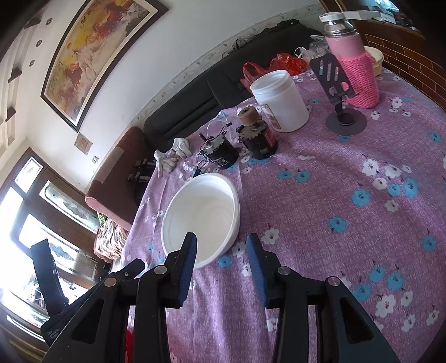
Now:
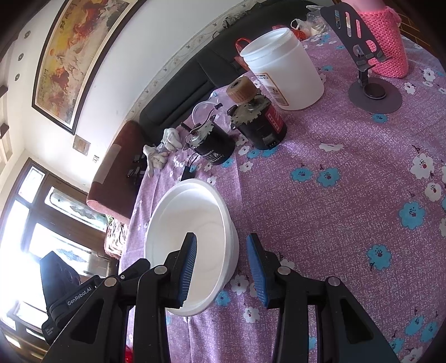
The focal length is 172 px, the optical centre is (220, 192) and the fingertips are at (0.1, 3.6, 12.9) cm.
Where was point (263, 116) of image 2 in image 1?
[262, 135]
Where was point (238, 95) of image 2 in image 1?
[246, 119]
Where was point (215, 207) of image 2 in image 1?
[225, 195]
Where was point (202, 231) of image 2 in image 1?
[210, 214]
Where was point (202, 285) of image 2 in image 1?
[206, 252]
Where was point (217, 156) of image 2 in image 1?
[224, 162]
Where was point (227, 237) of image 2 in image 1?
[235, 214]
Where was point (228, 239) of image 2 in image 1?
[235, 215]
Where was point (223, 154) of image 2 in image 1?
[229, 161]
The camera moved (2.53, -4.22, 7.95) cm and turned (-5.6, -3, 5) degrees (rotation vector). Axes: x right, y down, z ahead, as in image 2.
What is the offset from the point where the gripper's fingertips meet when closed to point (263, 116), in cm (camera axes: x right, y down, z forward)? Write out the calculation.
Match in image 1: (262, 135)
Lens distortion: small
Corrected for the turn = (262, 135) rotated by (5.6, 3, -5) degrees = (267, 111)
Shift in y = 111 - 116 = -5 px, too small to triangulate
Estimated depth: about 18.1 cm
Right of the camera: about 5.1 cm
Down from the camera: about -8.9 cm
Offset = (right, down, depth) - fingertips = (5.1, -8.9, 18.1) - (0.1, 3.6, 12.9) = (5.0, -12.5, 5.2) cm
Between the fingers? no
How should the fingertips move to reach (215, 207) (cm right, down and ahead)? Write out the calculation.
Match in image 1: (225, 195)
Lens distortion: small
Corrected for the turn = (225, 195) rotated by (5.6, 3, -5) degrees = (234, 177)
Shift in y = 177 - 207 = -30 px
Pixels from centre = 177 - 192 = -15 px
Depth = (focal length * move down - pixels from centre * move ahead) / shift = (172 * (-4.22) - (-15) * 7.95) / (-30) = (-725.84 - (-119.25)) / (-30) = -606.59 / (-30) = 20.2 cm
Right of the camera = (x - centre x) * depth / focal length = (215 - 220) * 20.2 / 172 = -0.6 cm
Down from the camera = (y - centre y) * depth / focal length = (207 - 192) * 20.2 / 172 = 1.8 cm
Offset = (right, down, depth) - fingertips = (-0.6, 1.8, 20.2) - (0.1, 3.6, 12.9) = (-0.7, -1.8, 7.3) cm
Between the fingers? no
